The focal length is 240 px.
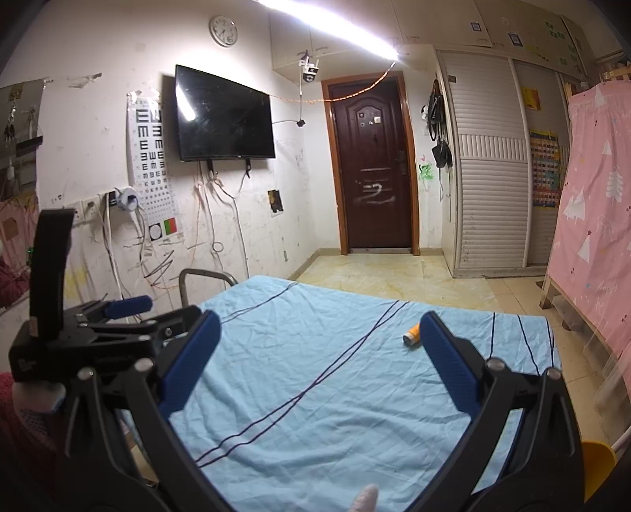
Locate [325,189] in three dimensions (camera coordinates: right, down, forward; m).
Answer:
(0.071, -0.657, 2.674)

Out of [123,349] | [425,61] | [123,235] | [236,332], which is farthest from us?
[425,61]

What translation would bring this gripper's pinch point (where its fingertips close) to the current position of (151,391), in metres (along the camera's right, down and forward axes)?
(-0.053, 0.008, -0.077)

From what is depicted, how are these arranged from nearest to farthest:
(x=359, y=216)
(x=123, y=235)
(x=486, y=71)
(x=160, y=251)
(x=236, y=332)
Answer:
(x=236, y=332)
(x=123, y=235)
(x=160, y=251)
(x=486, y=71)
(x=359, y=216)

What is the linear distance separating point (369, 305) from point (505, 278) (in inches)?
81.63

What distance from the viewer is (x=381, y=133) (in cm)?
237.5

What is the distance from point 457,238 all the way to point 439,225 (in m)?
0.606

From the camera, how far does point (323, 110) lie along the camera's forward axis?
2388 millimetres

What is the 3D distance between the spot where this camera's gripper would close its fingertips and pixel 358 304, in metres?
0.267

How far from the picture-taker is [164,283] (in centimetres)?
96.9

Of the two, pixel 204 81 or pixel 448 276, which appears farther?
pixel 448 276

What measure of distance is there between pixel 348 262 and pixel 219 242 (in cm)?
153.3

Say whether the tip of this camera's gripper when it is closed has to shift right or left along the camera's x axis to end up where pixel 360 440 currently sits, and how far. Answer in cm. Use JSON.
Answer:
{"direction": "right", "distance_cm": 3.4}

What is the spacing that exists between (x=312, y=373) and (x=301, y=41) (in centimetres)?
245.2

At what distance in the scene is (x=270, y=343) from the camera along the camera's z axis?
30.9 centimetres

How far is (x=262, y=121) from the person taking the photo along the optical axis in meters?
1.621

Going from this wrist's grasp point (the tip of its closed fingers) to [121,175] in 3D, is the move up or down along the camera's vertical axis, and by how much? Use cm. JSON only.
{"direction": "up", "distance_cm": 34.1}

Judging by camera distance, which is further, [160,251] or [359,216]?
[359,216]

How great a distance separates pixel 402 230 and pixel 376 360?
2524 mm

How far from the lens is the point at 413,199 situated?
2.400 metres

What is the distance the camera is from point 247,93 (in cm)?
140.4

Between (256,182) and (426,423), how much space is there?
70.36 inches

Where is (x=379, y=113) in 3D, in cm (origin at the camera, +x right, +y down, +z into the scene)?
(65.0, -147.0, 230.7)

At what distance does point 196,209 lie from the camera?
118.1 centimetres

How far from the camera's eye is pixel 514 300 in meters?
1.379

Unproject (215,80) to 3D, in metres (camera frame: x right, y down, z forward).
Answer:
(-0.623, -0.998, 1.096)
